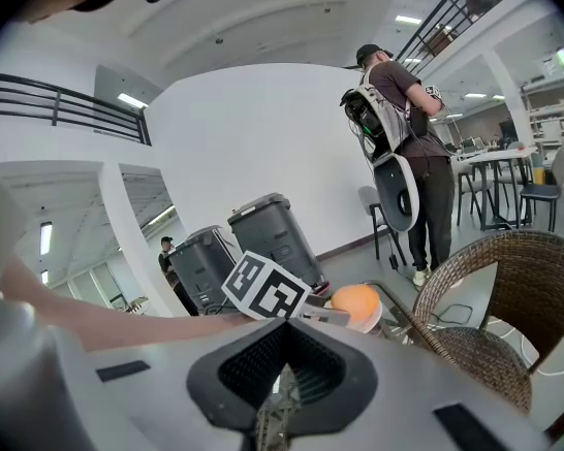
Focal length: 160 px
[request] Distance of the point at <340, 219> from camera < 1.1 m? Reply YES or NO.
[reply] NO
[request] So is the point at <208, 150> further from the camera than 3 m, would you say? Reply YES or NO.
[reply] NO
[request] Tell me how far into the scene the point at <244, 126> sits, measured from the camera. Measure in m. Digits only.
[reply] 1.81
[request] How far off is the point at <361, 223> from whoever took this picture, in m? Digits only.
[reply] 1.94
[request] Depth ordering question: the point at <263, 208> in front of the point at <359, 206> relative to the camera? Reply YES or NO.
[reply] YES
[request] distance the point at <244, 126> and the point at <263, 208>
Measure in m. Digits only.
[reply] 1.30
